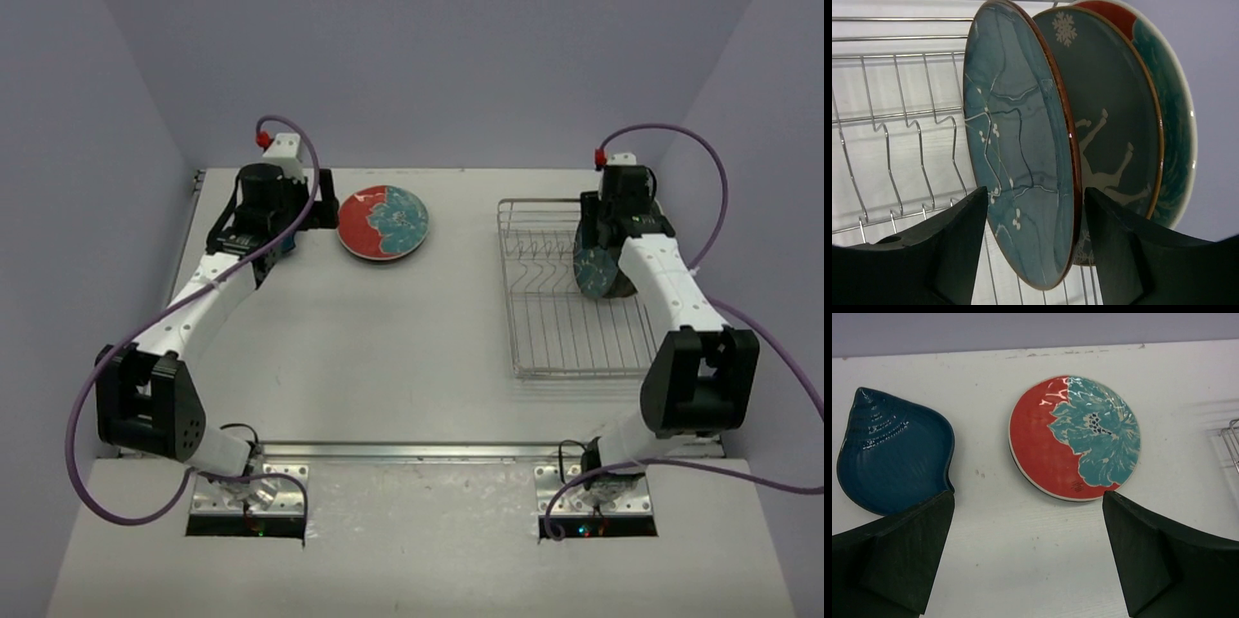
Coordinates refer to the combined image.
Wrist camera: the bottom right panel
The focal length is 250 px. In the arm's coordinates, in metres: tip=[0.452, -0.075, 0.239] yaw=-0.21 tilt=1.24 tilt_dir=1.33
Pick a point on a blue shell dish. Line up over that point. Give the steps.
Blue shell dish: pixel (889, 452)
Spot straight below the gripper: (1016, 534)
Offset right in the image ≈ -0.182 m
Offset up in the image ≈ 0.103 m
Image right, in the arm's axes = (cos(yaw), sin(yaw)) = (cos(-0.21), sin(-0.21)) = (0.978, -0.208)
Image up, in the arm's axes = (-sin(yaw), cos(yaw)) = (0.208, 0.978)
Move = offset right * image right + offset up * image up = -0.182 * (0.978, -0.208) + 0.103 * (0.208, 0.978) = (-0.157, 0.139) m
New position = tip + move = (0.452, -0.075) + (-0.157, 0.139) = (0.295, 0.064) m
Length of the move = sqrt((-0.157)^2 + 0.139^2) = 0.210 m
Lined up before the move (within 0.02 m)? 0.210 >= 0.02, so no
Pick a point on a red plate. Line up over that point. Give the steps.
Red plate: pixel (1042, 440)
Spot straight below the gripper: (1016, 534)
Offset right in the image ≈ 0.035 m
Offset up in the image ≈ 0.140 m
Image right, in the arm's axes = (cos(yaw), sin(yaw)) = (cos(-0.21), sin(-0.21)) = (0.978, -0.208)
Image up, in the arm's axes = (-sin(yaw), cos(yaw)) = (0.208, 0.978)
Move = offset right * image right + offset up * image up = 0.035 * (0.978, -0.208) + 0.140 * (0.208, 0.978) = (0.063, 0.130) m
New position = tip + move = (0.452, -0.075) + (0.063, 0.130) = (0.515, 0.055) m
Length of the move = sqrt(0.063^2 + 0.130^2) = 0.144 m
Lined up before the move (within 0.02 m)? 0.144 >= 0.02, so no
